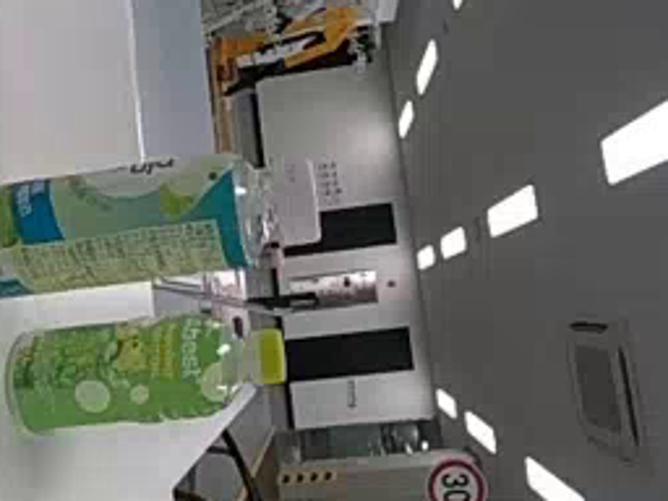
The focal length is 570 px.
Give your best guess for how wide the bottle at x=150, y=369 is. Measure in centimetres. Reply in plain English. The breadth of the bottle at x=150, y=369 is about 5.2 centimetres.
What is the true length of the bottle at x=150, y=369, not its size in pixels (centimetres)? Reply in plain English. Measured end to end, the bottle at x=150, y=369 is approximately 15.1 centimetres.
